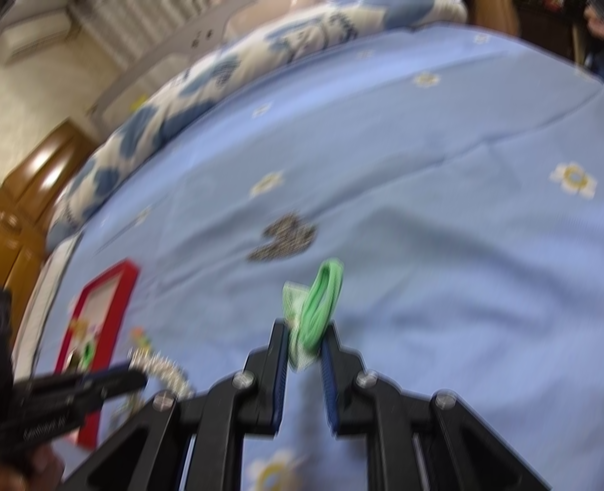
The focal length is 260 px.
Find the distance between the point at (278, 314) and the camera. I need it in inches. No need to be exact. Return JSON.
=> {"result_in": 8}
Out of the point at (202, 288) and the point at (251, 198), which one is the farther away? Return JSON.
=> {"result": "point at (251, 198)"}
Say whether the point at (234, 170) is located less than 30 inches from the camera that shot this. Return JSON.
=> {"result": true}
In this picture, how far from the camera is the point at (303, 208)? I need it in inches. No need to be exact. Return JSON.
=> {"result_in": 10}
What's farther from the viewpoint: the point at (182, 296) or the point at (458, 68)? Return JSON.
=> {"result": "point at (458, 68)"}
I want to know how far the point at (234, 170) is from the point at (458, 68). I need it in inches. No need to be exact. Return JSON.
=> {"result_in": 17}
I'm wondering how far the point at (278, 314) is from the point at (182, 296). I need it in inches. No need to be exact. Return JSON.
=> {"result_in": 5}
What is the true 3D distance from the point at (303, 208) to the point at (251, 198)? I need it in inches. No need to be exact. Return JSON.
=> {"result_in": 3}
